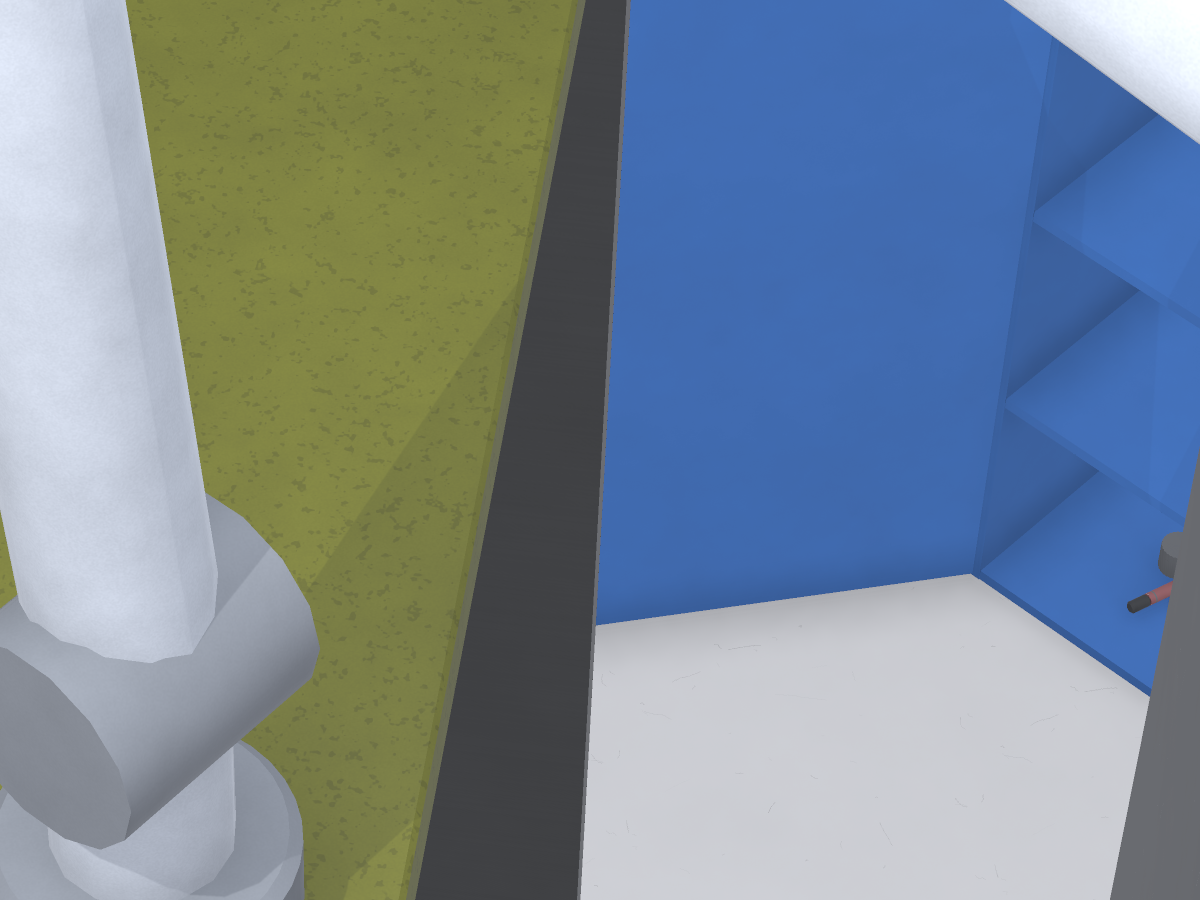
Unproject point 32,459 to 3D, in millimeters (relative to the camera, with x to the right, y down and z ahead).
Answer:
(-149, 2, 1188)

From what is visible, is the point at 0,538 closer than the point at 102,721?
No

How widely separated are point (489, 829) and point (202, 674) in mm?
915

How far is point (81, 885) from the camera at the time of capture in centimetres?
131.6

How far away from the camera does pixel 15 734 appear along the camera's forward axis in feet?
4.13

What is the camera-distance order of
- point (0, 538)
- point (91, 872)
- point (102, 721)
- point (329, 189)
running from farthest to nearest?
1. point (329, 189)
2. point (0, 538)
3. point (91, 872)
4. point (102, 721)

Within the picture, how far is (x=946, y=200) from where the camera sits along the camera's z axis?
2.40 meters

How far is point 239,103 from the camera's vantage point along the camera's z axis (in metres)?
1.59

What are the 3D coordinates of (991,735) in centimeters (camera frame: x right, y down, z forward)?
(22.1, 16.1, 255.6)

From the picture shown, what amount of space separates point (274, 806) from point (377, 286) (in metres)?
0.25

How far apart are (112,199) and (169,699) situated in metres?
0.17

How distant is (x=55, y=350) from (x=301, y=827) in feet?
0.76

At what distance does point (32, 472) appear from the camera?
1.19 meters

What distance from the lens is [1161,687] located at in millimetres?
1990

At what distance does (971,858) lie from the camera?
249.7cm

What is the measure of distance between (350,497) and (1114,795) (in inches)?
44.71

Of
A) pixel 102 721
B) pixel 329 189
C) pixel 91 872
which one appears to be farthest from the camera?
pixel 329 189

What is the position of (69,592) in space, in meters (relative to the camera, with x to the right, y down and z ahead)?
(-0.143, 0.038, 1.220)

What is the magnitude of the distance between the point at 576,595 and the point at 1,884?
72.4cm

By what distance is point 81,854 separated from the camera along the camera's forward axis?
130.4 cm

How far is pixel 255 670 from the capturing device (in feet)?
4.14

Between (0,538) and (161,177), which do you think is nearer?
(0,538)
